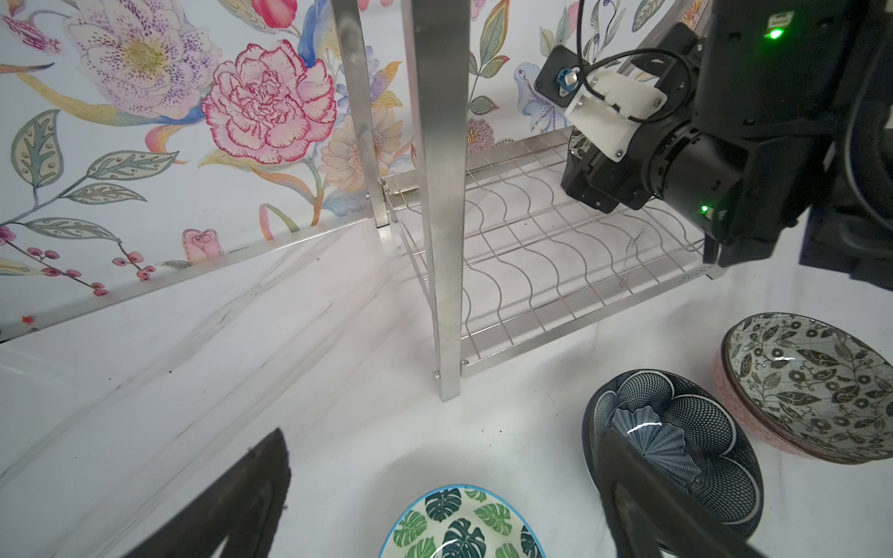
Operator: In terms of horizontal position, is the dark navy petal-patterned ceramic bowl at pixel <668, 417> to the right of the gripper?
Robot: Yes.
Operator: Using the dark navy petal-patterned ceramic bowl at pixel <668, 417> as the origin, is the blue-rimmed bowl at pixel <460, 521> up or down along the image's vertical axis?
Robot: Down.
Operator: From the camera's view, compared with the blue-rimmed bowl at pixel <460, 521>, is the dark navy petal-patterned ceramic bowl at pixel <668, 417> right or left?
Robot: Right.
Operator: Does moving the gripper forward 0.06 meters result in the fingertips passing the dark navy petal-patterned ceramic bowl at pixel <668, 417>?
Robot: No.
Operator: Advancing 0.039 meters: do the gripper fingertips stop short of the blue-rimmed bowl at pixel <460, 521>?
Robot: Yes.
